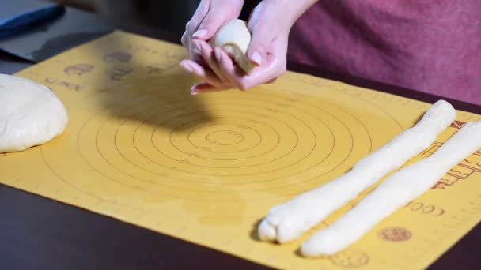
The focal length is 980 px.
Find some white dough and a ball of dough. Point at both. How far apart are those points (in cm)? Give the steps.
White dough: at (354, 179), depth ≈ 120.0 cm
Ball of dough: at (235, 43), depth ≈ 126.6 cm
Gap in the image plane ≈ 22.6 cm
Depth gap = 126.6 - 120.0 = 6.6 cm
Straight-line distance = sqrt(gap in the image plane^2 + depth gap^2) = sqrt(22.6^2 + 6.6^2) = 23.5 cm
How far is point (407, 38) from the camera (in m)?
1.633
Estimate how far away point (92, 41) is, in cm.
171.8
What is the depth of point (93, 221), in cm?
117.5
